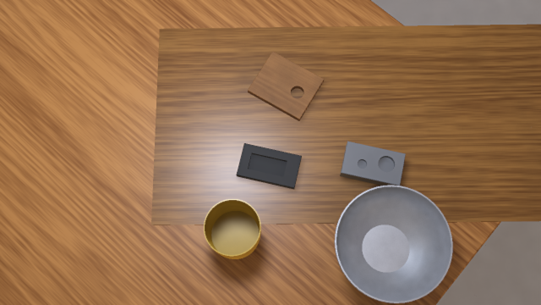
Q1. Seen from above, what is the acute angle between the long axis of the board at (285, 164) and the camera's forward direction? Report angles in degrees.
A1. 76

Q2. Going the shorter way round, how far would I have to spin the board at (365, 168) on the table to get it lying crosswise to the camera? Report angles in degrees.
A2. 13

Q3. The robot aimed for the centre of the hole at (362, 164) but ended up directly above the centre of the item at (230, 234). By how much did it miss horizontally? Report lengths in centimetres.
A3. 18.4

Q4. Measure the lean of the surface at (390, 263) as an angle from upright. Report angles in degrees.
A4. 90

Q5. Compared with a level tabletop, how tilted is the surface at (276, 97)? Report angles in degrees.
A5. 0

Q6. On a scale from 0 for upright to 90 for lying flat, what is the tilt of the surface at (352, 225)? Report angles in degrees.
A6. 50

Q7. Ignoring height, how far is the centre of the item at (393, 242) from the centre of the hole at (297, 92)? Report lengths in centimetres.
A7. 23.4

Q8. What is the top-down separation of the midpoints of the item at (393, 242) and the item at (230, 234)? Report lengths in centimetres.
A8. 19.1

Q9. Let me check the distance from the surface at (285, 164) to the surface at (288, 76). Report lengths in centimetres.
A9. 12.1

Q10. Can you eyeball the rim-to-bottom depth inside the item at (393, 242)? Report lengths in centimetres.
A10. 5.5

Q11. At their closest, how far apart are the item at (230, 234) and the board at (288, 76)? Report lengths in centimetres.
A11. 14.1

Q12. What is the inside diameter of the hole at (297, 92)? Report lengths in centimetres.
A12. 1.8

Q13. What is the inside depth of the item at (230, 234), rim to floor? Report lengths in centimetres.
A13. 5.8

